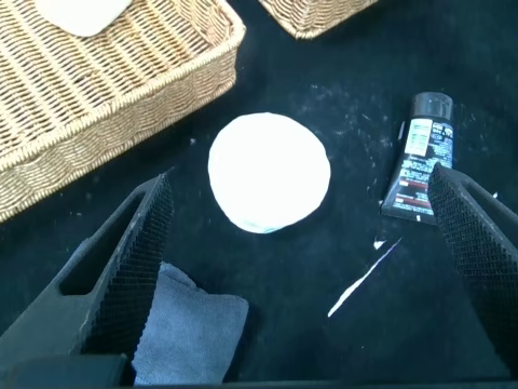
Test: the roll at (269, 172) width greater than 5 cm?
yes
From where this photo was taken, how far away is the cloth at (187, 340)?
Its depth is about 23.1 cm.
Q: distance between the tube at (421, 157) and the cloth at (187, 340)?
They're about 26.4 cm apart.
